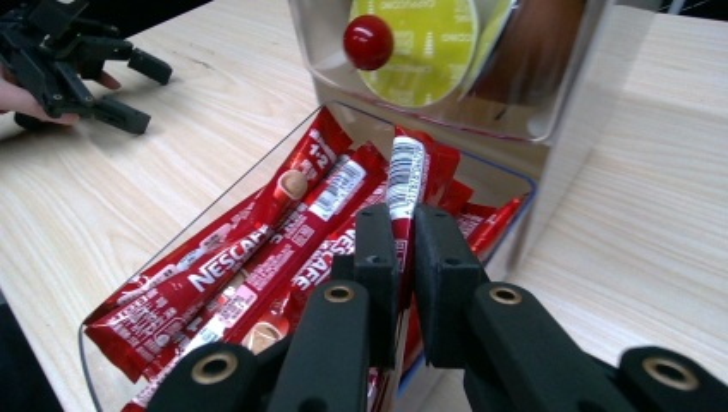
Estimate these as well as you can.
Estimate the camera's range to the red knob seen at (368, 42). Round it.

0.12 m.

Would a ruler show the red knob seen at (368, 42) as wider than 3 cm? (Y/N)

N

